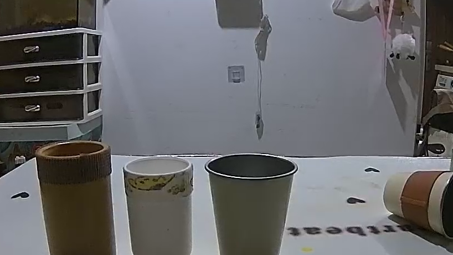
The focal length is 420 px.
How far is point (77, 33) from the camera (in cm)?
111.6
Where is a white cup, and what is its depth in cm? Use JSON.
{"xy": [157, 184], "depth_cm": 35.3}
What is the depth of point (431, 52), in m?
3.193
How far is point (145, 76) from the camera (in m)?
1.359
